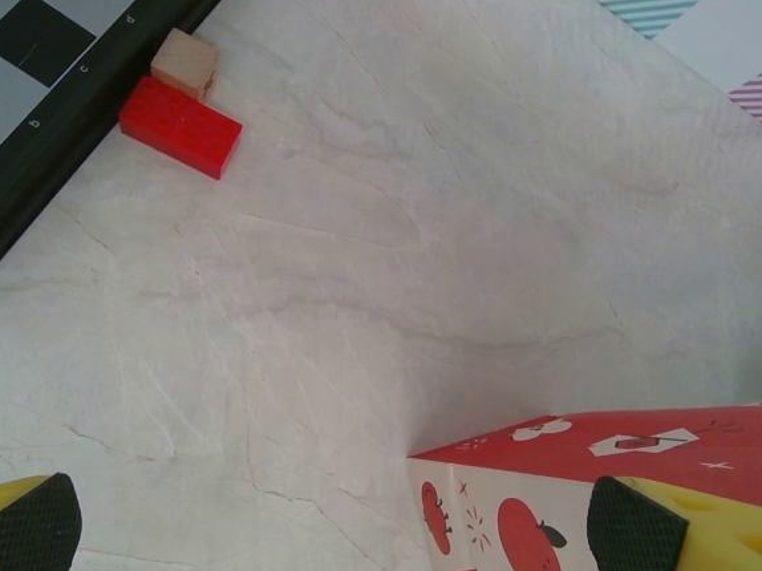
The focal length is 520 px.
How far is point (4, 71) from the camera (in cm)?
25.8
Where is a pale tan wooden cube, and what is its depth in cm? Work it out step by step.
Location: (185, 63)
Edge pixels: (160, 49), (214, 77)
Size in the image = √((214 − 160)² + (77 − 49)²) = 61 px
Actual size ≈ 3.3 cm
Distance from the camera = focal length × actual size ÷ size in the image = 520 × 3.3 ÷ 61 = 28.1 cm
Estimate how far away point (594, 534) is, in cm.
9.3
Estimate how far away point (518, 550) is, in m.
0.22
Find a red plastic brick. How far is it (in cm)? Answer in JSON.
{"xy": [181, 128], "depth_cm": 30.0}
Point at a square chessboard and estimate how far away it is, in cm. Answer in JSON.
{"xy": [5, 108], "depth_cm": 25.5}
